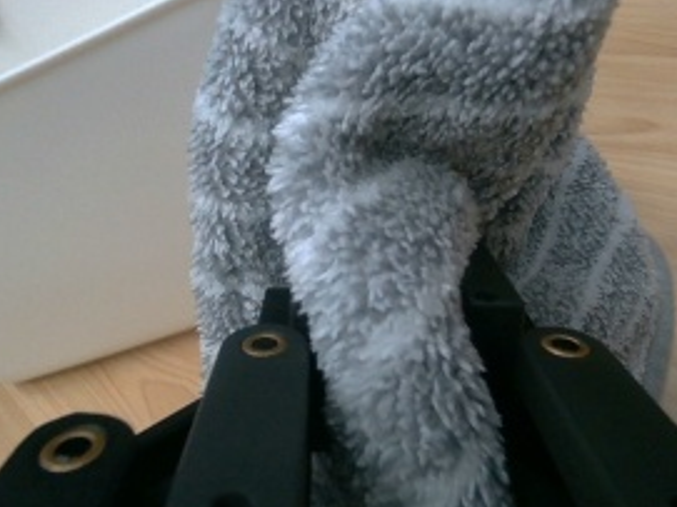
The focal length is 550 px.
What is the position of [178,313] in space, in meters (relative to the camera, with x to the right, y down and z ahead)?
(-0.074, 0.028, 0.253)

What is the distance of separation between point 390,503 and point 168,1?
135 mm

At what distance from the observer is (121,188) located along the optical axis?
0.635ft

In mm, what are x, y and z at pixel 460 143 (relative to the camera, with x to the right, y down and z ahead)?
(18, -17, 81)

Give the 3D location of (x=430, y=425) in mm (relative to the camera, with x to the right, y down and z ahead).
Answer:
(11, 21, 68)

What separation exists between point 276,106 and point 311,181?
0.61 inches

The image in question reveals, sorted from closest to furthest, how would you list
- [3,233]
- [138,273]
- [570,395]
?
[570,395] → [3,233] → [138,273]

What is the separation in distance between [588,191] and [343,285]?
8.4 centimetres

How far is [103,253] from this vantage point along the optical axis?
8.51 inches

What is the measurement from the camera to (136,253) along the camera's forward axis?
8.62 inches

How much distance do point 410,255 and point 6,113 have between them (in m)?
0.151

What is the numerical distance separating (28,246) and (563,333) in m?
0.201

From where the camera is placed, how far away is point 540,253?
0.411ft

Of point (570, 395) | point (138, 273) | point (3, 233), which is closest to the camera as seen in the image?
point (570, 395)

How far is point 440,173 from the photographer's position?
0.274ft

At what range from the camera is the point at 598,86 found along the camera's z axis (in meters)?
0.278

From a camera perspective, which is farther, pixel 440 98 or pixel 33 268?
pixel 33 268

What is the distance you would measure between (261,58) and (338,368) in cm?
4.9

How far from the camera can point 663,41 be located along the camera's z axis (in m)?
0.282

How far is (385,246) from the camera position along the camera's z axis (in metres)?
0.077

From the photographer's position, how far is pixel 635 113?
258mm

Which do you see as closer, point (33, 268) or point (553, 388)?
point (553, 388)

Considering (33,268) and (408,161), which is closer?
(408,161)
